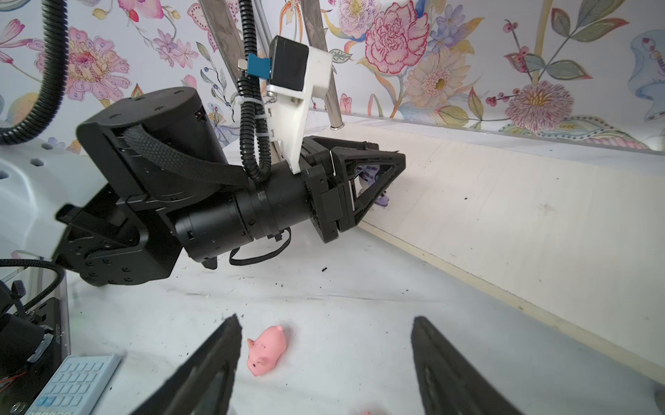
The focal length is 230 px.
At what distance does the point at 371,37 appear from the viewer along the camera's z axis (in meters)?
0.56

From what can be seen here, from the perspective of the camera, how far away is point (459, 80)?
48.9 cm

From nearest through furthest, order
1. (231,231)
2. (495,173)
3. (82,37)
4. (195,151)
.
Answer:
(195,151)
(231,231)
(495,173)
(82,37)

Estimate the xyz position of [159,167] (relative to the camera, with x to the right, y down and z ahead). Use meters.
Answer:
(-0.093, -0.015, 0.133)

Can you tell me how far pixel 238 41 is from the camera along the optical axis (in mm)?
299

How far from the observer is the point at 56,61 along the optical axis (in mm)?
123

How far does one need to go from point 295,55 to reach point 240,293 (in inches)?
11.78

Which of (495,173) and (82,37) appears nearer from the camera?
(495,173)

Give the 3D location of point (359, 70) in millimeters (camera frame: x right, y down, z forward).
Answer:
(97, -318, 628)

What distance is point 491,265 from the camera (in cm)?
21.2

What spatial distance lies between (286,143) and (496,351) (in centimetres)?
26.6

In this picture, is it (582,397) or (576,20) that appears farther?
(576,20)

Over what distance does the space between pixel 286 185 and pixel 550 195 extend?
0.28 m

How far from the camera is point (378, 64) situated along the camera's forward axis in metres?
0.59

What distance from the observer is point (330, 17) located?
1.968 feet

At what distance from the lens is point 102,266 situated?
0.17 metres

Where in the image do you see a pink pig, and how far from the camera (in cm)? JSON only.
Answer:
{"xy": [265, 351], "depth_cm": 24.9}

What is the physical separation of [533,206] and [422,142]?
0.17 meters
